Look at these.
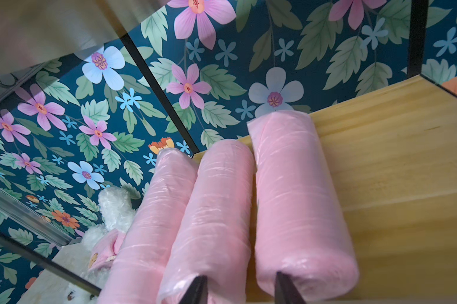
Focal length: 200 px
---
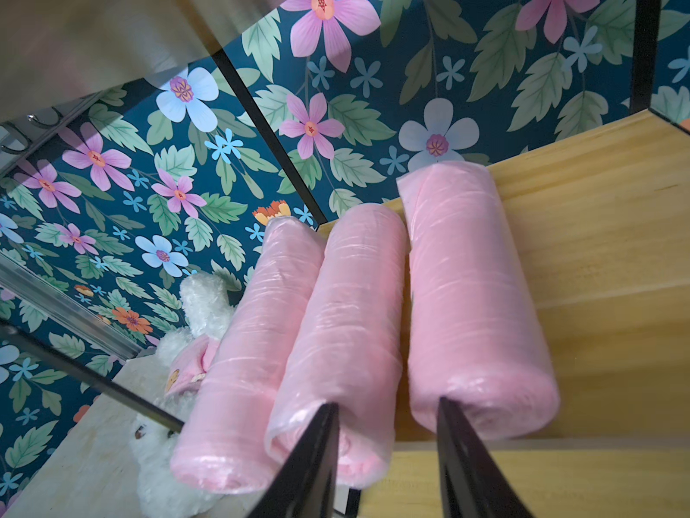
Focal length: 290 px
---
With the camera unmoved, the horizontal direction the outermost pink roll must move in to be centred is left.
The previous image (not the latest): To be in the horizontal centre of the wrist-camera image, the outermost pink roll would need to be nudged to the left.
